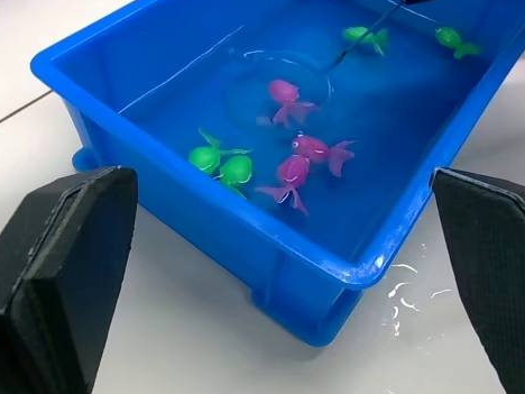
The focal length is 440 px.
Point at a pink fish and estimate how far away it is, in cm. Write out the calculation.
Location: (309, 147)
Edge pixels: (295, 152), (349, 159)
Size in the image = √((349 − 295)² + (159 − 152)²) = 54 px
Actual size ≈ 3.3 cm
Depth = focal length × actual size ÷ size in the image = 440 × 3.3 ÷ 54 = 26.9 cm
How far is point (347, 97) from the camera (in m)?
0.309
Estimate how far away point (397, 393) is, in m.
0.212
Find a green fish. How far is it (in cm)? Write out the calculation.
Location: (447, 35)
Edge pixels: (435, 31), (469, 54)
Size in the image = √((469 − 435)² + (54 − 31)²) = 41 px
Actual size ≈ 3.2 cm
Depth = focal length × actual size ÷ size in the image = 440 × 3.2 ÷ 41 = 34.3 cm
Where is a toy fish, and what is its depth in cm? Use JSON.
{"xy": [292, 172], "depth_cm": 25.7}
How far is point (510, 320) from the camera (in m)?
0.071
